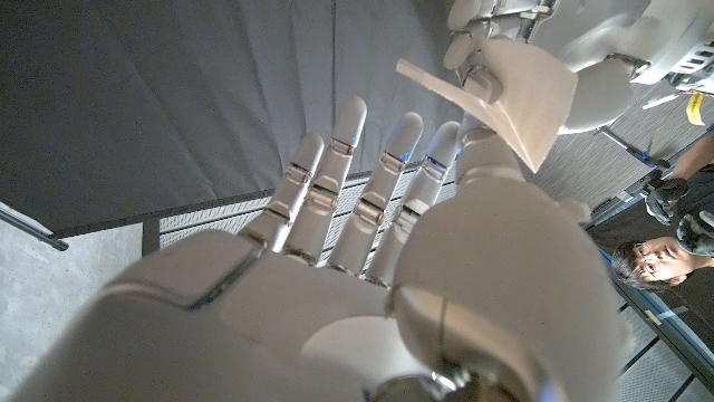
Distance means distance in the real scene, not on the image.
The estimated distance from the spot at (645, 313) to the spot at (316, 80) is 227.9 cm.
distance from the spot at (105, 126) to the spot at (124, 85) is roughly 10.5 cm
From the viewpoint of this photo, the spot at (183, 77) is 48.3 cm away.
A string stretched from the spot at (104, 250) to the spot at (183, 77) would measure 98.3 cm.
Looking through the camera, the spot at (104, 250) is about 102.7 cm away.
